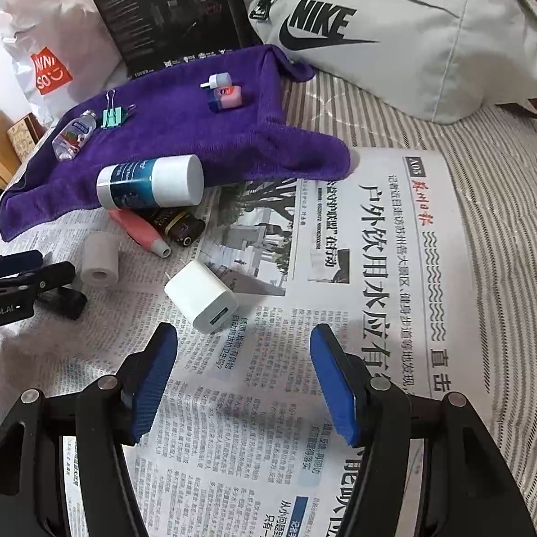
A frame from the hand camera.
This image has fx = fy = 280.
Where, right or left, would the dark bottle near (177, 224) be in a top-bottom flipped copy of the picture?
left
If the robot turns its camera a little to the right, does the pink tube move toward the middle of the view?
no
